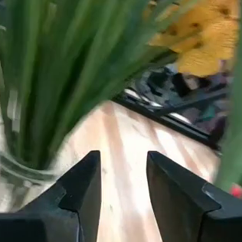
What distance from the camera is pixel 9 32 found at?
0.084 meters

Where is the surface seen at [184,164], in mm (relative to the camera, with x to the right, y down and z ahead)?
(150, 102, 599)

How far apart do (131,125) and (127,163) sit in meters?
0.175

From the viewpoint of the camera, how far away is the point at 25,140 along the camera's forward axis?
11.0cm

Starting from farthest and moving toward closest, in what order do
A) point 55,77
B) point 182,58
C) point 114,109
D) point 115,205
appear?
point 114,109
point 115,205
point 182,58
point 55,77

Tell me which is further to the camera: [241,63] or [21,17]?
[241,63]

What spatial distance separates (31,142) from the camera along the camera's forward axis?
0.111 meters

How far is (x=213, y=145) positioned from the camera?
827mm

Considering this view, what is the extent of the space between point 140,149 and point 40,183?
0.420 meters

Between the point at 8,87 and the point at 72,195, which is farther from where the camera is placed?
the point at 8,87

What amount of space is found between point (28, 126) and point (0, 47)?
35mm

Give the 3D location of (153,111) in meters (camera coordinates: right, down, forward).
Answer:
(0.095, -0.028, 0.747)

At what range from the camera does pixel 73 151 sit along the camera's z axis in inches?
15.54

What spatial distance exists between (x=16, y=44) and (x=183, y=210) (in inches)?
3.03

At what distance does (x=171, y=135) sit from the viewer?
28.26 inches

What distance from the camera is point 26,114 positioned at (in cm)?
10.1

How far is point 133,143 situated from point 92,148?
5.27 inches

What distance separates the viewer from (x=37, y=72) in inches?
3.62

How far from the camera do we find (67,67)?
3.60 inches

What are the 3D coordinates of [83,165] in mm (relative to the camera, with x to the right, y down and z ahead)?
(-14, 16, 88)

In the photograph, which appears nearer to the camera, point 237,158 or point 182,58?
point 237,158

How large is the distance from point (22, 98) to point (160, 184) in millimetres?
62

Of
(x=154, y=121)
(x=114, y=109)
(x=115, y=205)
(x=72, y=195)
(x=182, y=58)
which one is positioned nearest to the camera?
(x=72, y=195)
